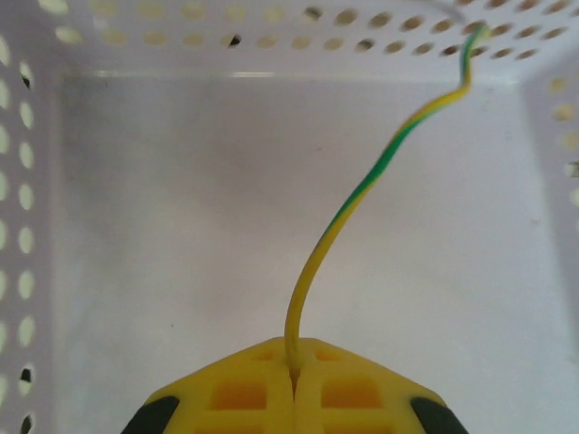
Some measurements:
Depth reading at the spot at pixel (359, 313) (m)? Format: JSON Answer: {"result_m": 0.162}
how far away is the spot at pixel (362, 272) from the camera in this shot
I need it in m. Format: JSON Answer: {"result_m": 0.166}
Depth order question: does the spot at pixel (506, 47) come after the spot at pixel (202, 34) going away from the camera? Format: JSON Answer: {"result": true}
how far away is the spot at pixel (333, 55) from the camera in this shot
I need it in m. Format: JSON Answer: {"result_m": 0.166}
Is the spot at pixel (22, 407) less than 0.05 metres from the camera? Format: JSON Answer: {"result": false}
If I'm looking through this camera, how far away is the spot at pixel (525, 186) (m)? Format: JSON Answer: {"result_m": 0.193}
